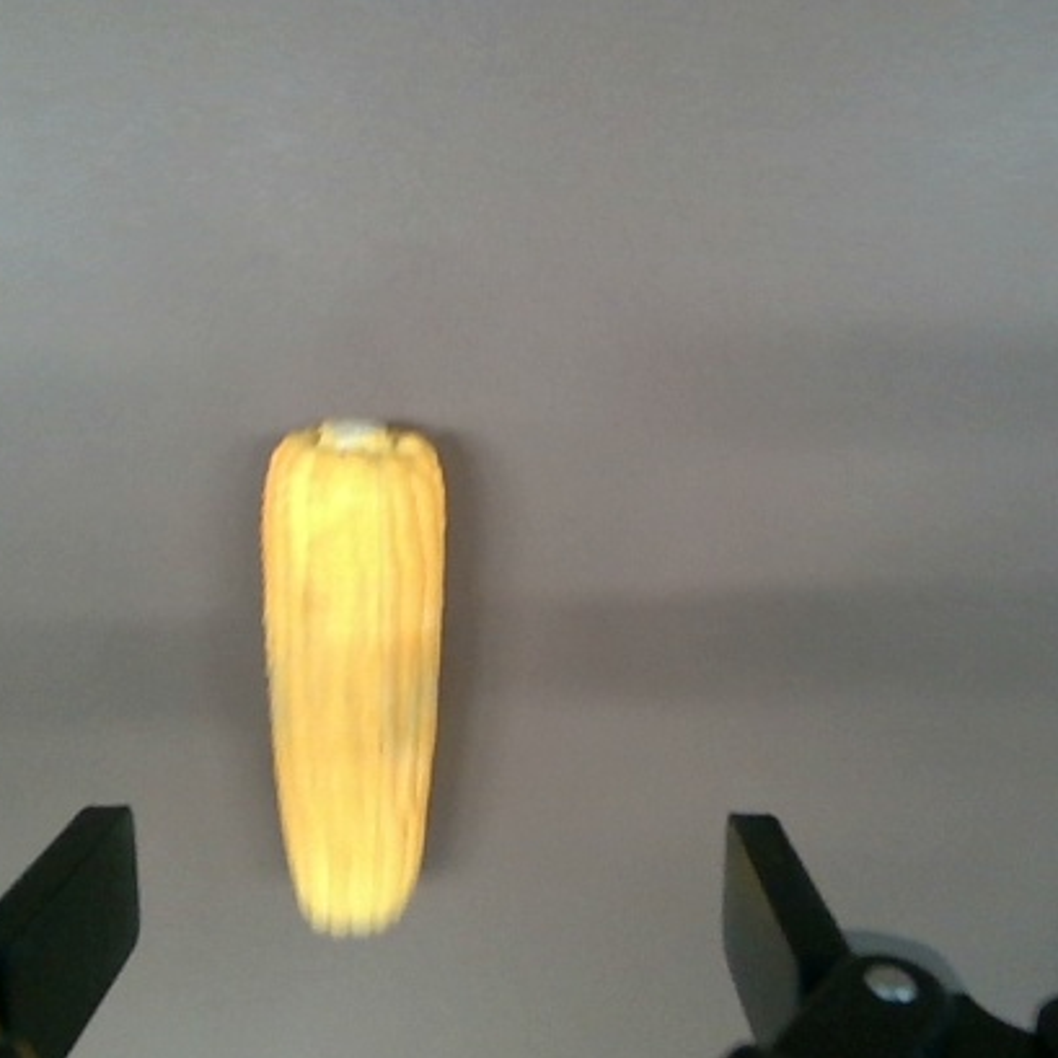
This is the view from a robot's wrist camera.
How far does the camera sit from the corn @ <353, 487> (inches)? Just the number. 10.5
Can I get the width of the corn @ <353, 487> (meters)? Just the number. 0.047
